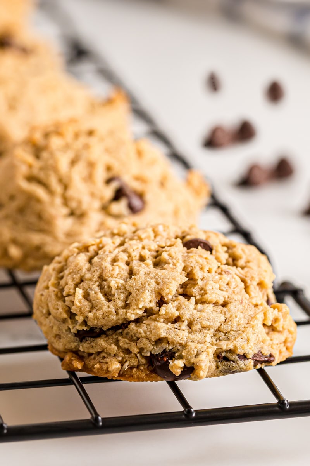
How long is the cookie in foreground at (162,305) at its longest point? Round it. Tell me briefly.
Roughly 6cm at its longest.
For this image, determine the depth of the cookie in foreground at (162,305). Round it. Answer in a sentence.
That's 24cm.
